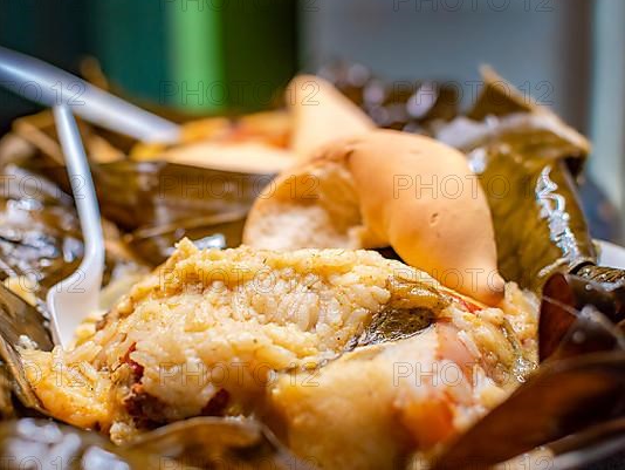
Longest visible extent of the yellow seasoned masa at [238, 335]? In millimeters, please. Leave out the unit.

146

